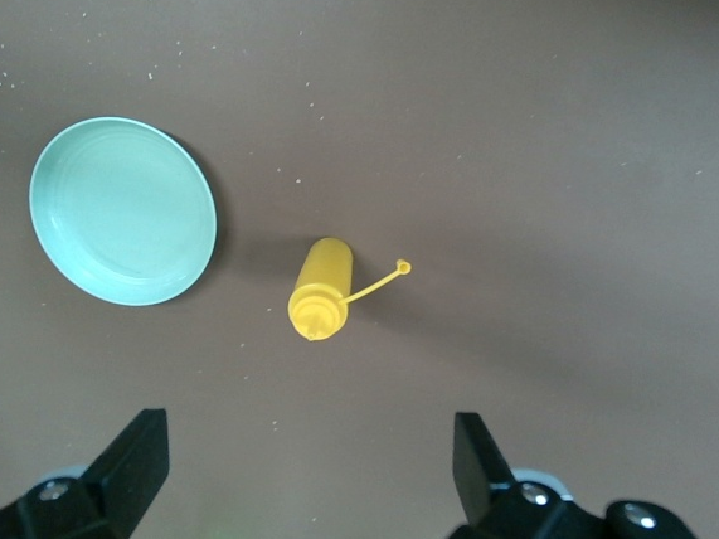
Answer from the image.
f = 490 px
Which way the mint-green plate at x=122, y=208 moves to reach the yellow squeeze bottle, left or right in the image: right.
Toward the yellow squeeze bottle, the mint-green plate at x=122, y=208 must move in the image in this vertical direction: down.
